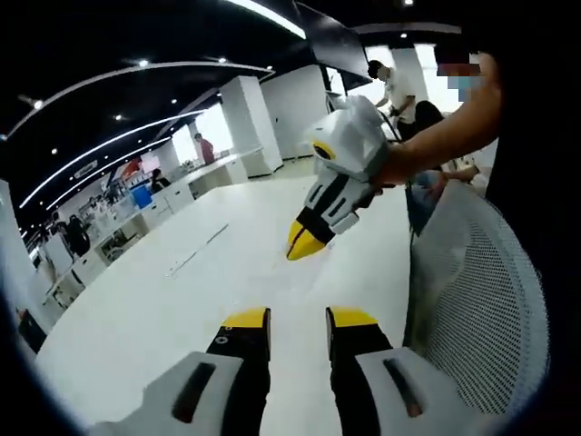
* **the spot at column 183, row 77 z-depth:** 289.1 centimetres.
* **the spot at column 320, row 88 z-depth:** 406.5 centimetres.
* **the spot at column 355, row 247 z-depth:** 40.7 centimetres.
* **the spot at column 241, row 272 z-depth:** 42.4 centimetres.
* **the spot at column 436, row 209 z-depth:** 28.7 centimetres.
